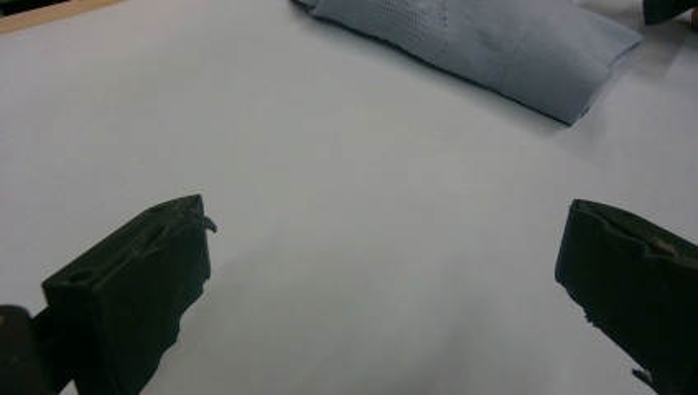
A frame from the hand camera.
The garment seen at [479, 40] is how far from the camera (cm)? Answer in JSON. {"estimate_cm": 25.1}
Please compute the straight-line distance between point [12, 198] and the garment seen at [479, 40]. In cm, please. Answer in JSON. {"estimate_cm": 29.7}
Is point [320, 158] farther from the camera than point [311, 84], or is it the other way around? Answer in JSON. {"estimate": "point [311, 84]"}
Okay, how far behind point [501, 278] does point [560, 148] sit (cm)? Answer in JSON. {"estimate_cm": 6.2}
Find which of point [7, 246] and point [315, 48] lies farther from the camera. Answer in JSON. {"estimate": "point [315, 48]"}
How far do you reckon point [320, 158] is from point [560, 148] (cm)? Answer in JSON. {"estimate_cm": 15.2}
